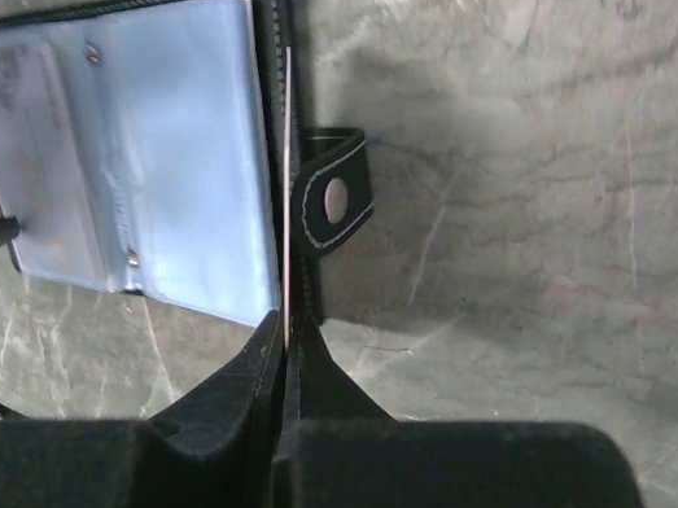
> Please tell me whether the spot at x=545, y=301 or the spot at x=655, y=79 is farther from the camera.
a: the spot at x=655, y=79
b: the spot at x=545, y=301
b
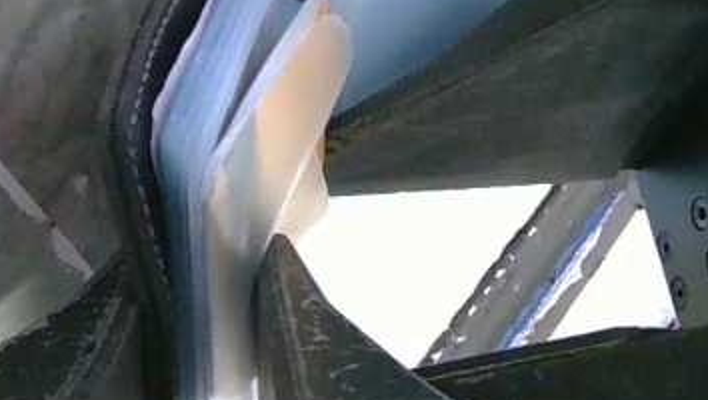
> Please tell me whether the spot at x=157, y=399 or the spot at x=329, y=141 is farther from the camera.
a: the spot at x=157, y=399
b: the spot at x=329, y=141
b
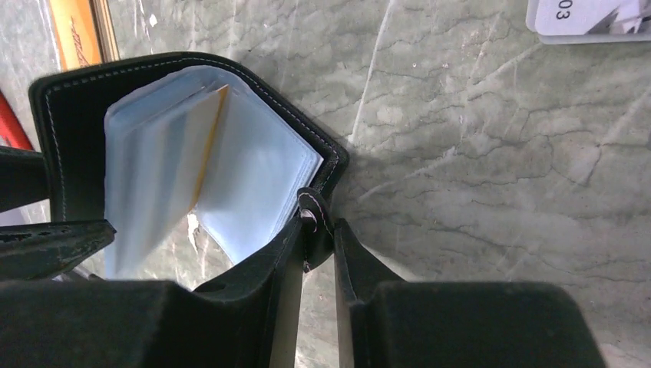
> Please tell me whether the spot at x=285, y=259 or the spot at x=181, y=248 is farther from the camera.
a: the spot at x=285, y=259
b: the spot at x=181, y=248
b
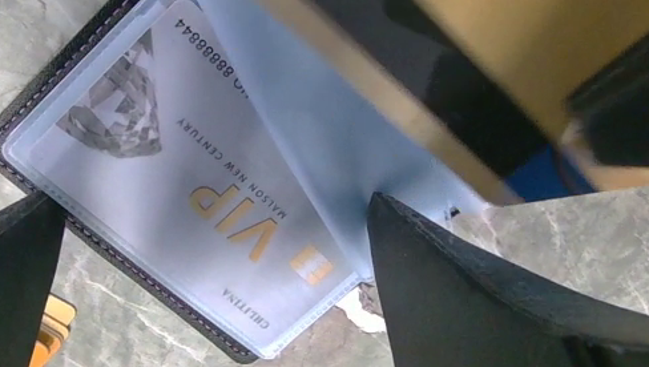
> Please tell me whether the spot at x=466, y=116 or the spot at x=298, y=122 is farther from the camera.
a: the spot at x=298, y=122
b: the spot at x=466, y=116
a
